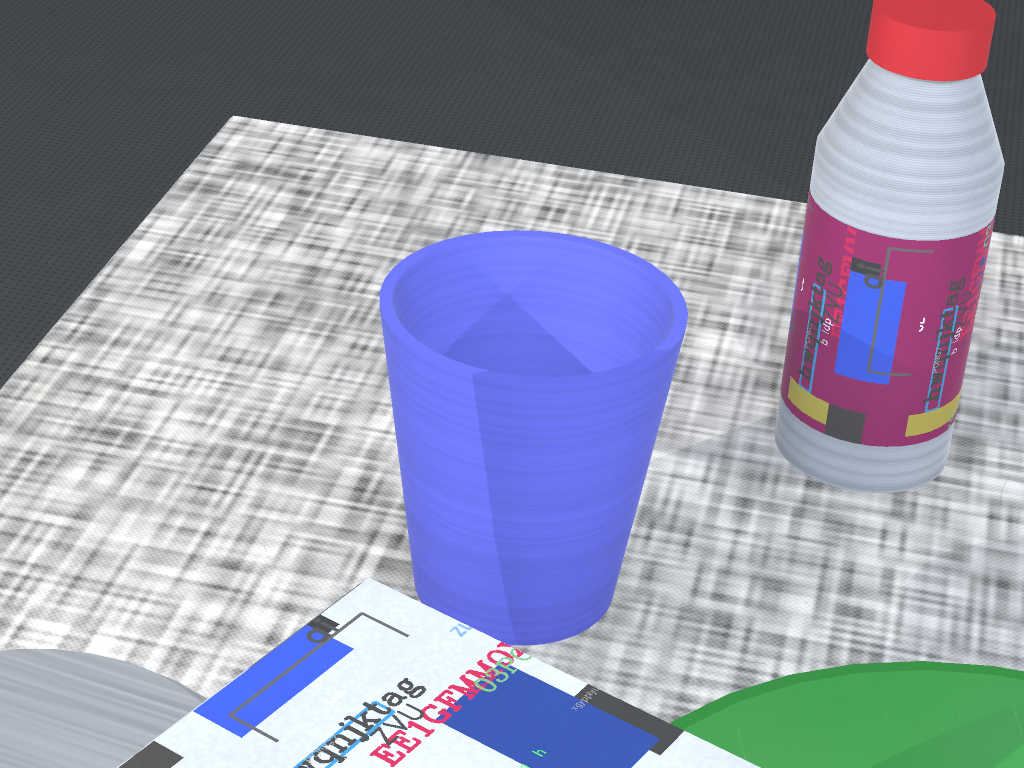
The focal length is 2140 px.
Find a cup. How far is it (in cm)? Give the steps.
Position in the image: (525, 447)
Edge pixels: (391, 398), (647, 468)
Apparent span = √((647 - 391)² + (468 - 398)²) = 265 px
Actual span ≈ 6.2 cm
Depth = focal length · actual span / apparent span = 2140 · 6.2 / 265 = 50.1 cm
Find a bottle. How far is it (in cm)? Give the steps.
Position in the image: (893, 254)
Edge pixels: (803, 228), (986, 255)
Apparent span = √((986 - 803)² + (255 - 228)²) = 185 px
Actual span ≈ 4.7 cm
Depth = focal length · actual span / apparent span = 2140 · 4.7 / 185 = 54.4 cm
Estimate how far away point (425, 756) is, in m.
0.24
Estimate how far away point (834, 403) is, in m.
0.56
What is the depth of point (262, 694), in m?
0.25
